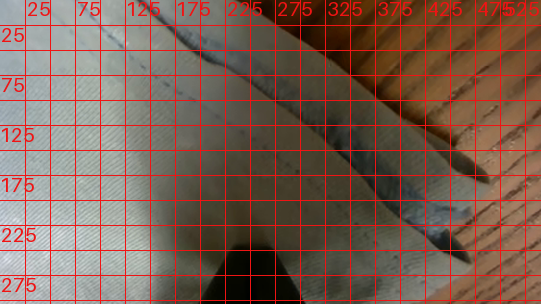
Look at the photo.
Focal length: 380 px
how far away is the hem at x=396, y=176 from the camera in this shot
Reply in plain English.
I'd say 81 mm.
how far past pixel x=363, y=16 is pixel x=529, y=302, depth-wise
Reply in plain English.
Estimated 24 mm.
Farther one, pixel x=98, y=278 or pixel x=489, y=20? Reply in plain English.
Pixel x=98, y=278 is more distant.
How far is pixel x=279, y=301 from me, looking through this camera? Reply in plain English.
67 mm from the camera.
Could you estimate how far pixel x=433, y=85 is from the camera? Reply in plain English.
That's 76 mm.
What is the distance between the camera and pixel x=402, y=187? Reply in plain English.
Maybe 82 mm.
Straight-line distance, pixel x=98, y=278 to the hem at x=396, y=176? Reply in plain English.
roughly 83 mm
